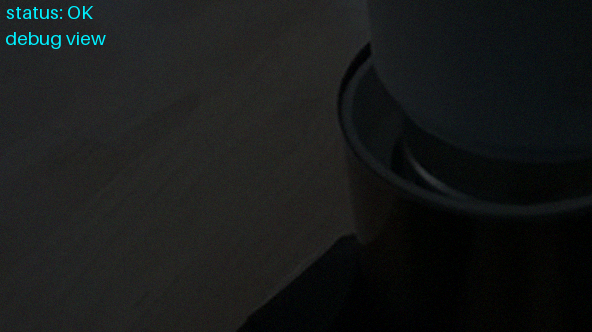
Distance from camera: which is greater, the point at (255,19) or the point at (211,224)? point at (255,19)
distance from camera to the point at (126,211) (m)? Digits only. 0.189
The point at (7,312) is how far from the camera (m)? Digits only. 0.170
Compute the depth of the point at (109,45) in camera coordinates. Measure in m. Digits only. 0.269
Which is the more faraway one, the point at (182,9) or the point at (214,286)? point at (182,9)
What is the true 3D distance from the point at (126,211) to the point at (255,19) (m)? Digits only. 0.107
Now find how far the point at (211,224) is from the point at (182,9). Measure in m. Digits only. 0.133
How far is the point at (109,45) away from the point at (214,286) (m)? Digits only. 0.139
